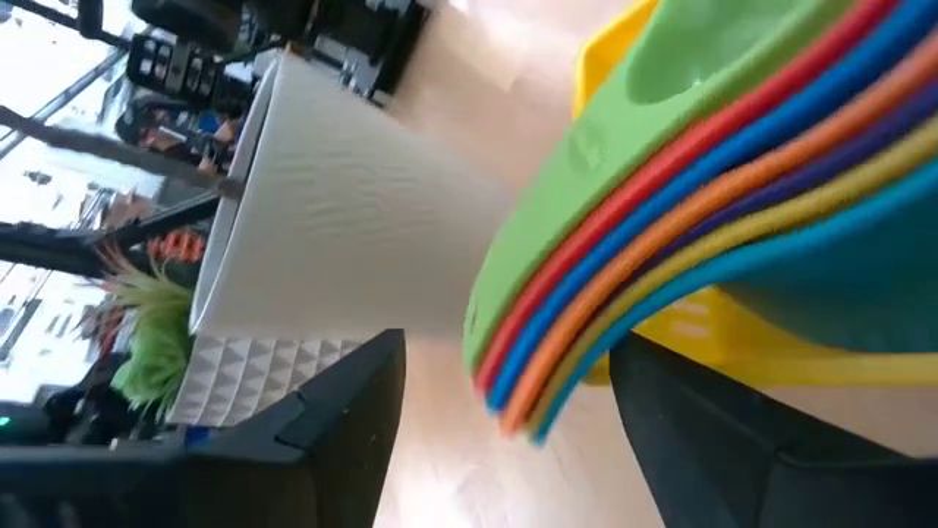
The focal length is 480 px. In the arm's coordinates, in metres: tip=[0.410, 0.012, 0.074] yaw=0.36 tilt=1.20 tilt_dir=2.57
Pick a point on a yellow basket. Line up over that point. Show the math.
Yellow basket: pixel (705, 327)
Spot straight below the gripper: (728, 391)
Error right in the image ~ 0.004 m
Error up in the image ~ 0.018 m
Image right, in the arm's axes = (cos(yaw), sin(yaw)) = (cos(0.36), sin(0.36)) = (0.936, 0.352)
Image up, in the arm's axes = (-sin(yaw), cos(yaw)) = (-0.352, 0.936)
Move = error right * image right + error up * image up = 0.004 * (0.936, 0.352) + 0.018 * (-0.352, 0.936) = (-0.003, 0.018) m
New position = tip + move = (0.410, 0.012) + (-0.003, 0.018) = (0.407, 0.030) m
Distance to move = sqrt((-0.003)**2 + 0.018**2) = 0.018 m
Already lined up (within 0.02 m)? 0.018 < 0.02, so yes
